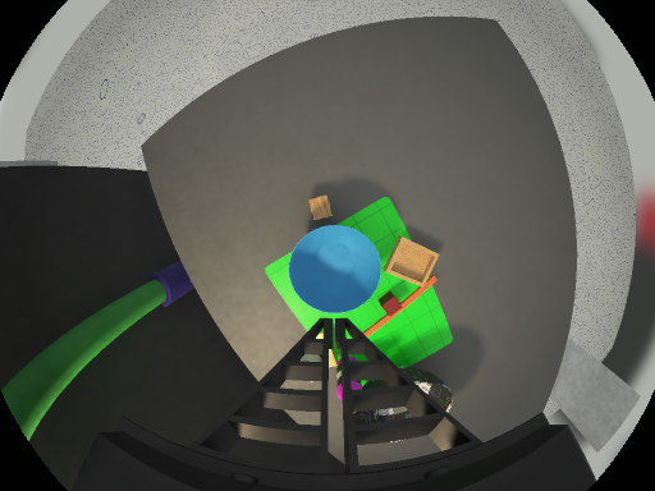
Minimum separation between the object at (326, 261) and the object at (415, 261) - 3.4 cm
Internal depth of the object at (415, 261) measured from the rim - 1.3 cm
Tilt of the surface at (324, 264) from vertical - 89 deg
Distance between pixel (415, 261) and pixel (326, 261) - 17.5 cm
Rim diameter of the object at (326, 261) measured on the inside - 15.0 cm
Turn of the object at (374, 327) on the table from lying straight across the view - 43 deg
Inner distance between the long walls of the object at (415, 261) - 5.8 cm
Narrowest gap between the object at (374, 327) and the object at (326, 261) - 10.0 cm
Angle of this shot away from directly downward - 11 deg
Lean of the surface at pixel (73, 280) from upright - 0 deg
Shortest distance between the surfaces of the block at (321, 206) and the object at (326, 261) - 2.2 cm
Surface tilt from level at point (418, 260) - 1 deg
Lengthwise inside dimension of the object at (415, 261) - 7.4 cm
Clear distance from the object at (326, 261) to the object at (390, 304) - 5.3 cm
